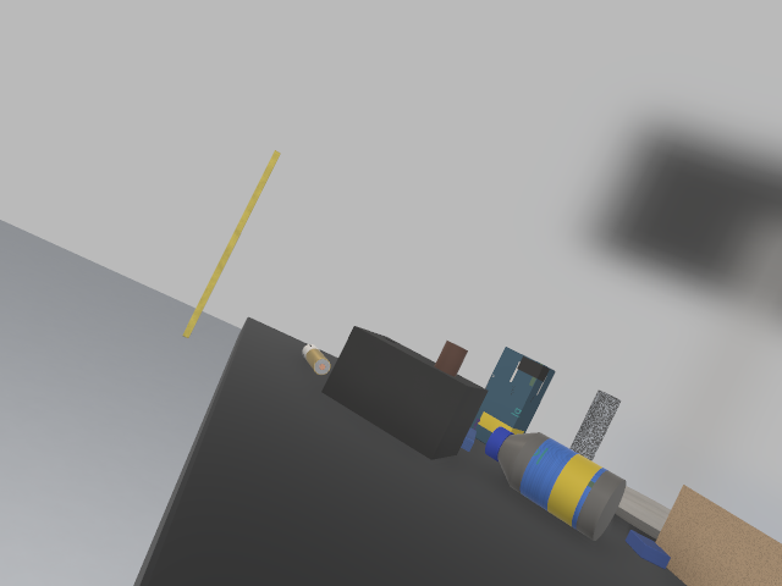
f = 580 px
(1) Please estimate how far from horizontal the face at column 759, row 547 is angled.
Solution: Roughly 90 deg.
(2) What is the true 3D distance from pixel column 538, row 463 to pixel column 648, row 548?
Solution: Roughly 123 mm.
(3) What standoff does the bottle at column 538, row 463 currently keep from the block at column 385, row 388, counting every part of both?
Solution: Roughly 21 mm.
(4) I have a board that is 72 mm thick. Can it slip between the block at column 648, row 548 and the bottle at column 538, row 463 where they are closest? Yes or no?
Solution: No.
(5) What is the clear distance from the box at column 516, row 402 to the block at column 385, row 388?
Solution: Roughly 145 mm.
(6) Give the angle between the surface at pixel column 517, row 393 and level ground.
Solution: Roughly 90 deg.
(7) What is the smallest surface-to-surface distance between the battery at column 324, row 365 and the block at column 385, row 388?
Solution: Roughly 39 mm.
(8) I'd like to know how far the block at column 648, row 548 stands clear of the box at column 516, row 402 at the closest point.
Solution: Roughly 169 mm.
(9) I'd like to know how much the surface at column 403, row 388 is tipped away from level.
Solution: Roughly 90 deg.
